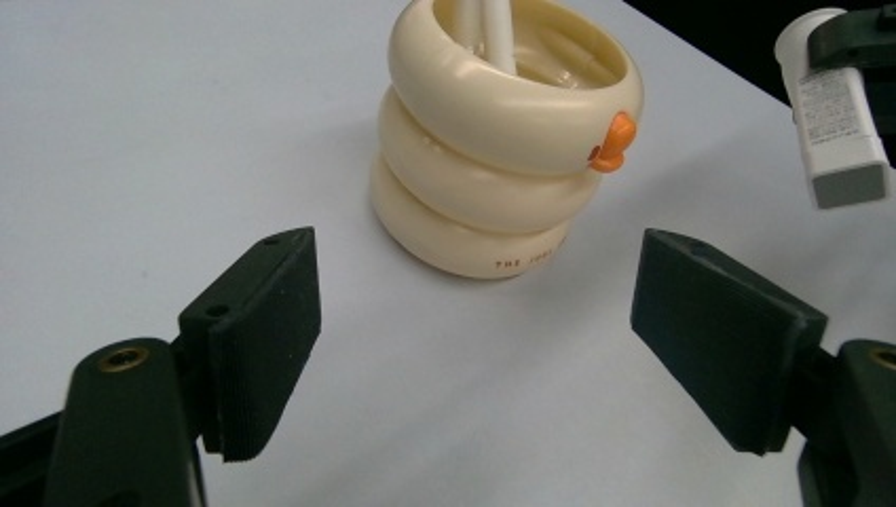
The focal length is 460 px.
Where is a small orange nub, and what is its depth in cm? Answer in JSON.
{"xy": [607, 157], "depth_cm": 16.3}
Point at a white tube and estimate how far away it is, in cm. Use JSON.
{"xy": [844, 155], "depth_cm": 14.7}
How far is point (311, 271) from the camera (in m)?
0.097
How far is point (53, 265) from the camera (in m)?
0.175
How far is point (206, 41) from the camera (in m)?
0.292
